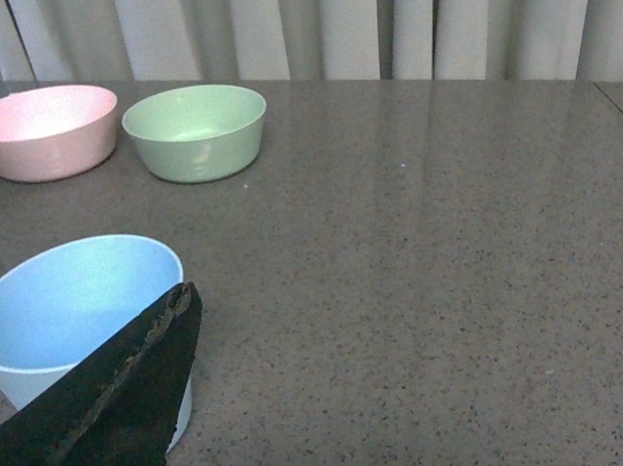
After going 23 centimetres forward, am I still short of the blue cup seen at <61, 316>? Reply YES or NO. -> NO
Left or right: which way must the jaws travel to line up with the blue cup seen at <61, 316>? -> Left, that's it.
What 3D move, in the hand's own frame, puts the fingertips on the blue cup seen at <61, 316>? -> Move the gripper 13.9 centimetres to the left, 10.3 centimetres down and 9.5 centimetres forward.
